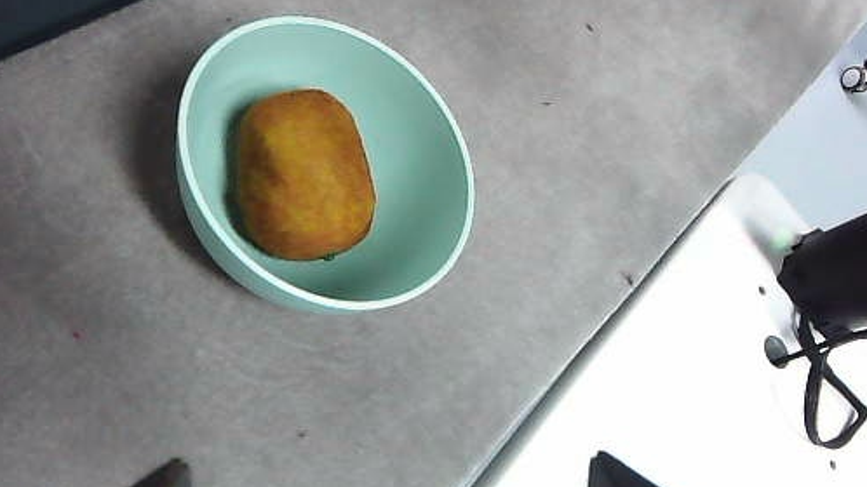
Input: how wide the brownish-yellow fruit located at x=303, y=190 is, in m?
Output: 0.054 m
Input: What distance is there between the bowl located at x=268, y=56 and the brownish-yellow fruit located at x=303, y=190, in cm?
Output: 6.2 cm
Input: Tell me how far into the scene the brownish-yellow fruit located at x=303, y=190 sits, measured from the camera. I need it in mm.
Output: 299 mm
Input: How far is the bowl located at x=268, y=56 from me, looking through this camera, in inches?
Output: 12.5 in
